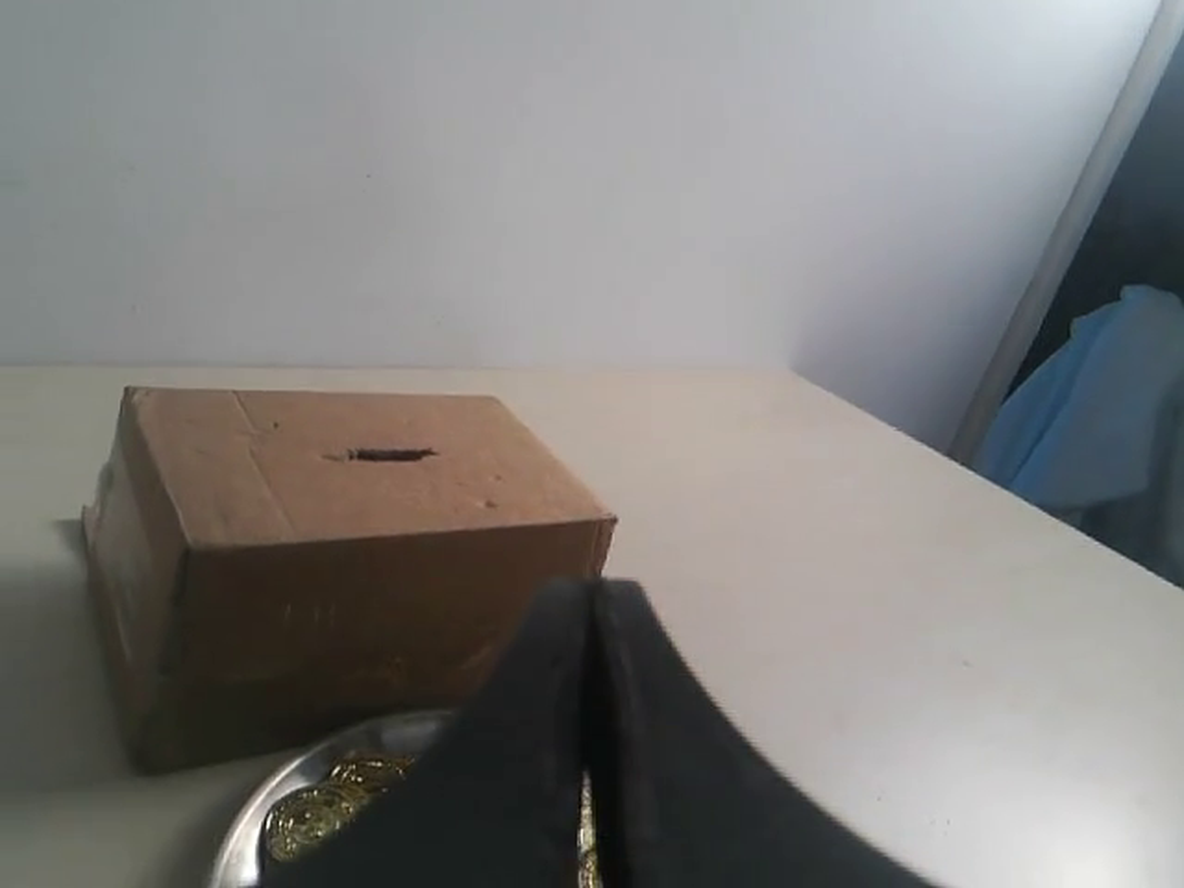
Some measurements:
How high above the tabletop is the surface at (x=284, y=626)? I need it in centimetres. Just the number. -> 6.7
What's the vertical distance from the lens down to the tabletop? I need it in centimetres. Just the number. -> 29.7
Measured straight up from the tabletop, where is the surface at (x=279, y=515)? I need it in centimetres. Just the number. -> 10.4
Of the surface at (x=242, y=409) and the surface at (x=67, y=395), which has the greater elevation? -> surface at (x=242, y=409)
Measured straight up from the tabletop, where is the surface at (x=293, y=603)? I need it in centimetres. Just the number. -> 7.6
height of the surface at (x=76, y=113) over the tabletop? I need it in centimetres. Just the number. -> 16.9
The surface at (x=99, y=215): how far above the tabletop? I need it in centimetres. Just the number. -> 10.6
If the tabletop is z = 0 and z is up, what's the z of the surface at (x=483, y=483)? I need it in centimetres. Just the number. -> 10.3
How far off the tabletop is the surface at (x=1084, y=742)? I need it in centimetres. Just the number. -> 0.0
